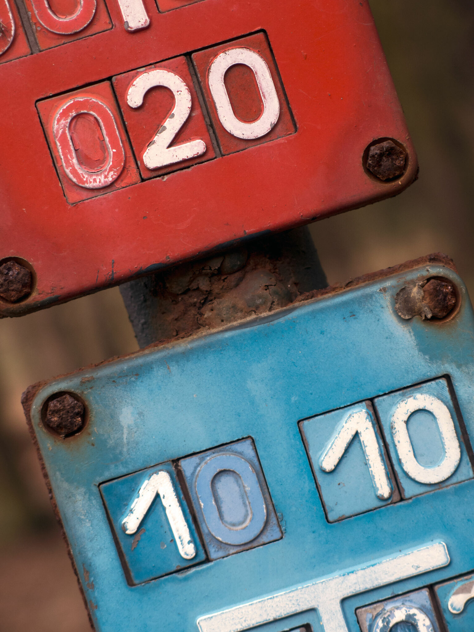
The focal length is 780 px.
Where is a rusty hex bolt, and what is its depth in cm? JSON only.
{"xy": [65, 415], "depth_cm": 24.0}
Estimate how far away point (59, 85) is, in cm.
23.6
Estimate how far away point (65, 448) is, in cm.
24.2
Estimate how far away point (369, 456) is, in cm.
23.9
